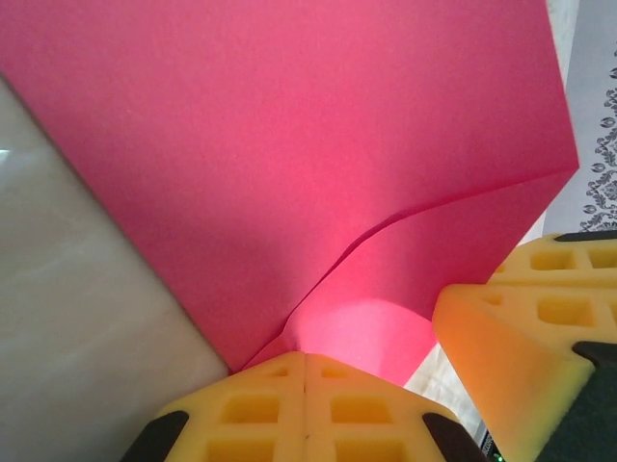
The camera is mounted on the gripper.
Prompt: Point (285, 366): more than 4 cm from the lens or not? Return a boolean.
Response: True

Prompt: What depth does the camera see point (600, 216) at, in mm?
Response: About 529 mm

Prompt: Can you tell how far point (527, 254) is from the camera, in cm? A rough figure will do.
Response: About 9 cm

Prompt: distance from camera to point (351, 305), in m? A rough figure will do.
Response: About 0.09 m

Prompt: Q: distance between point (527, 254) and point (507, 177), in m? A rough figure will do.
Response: About 0.02 m

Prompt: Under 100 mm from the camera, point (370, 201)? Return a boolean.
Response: True

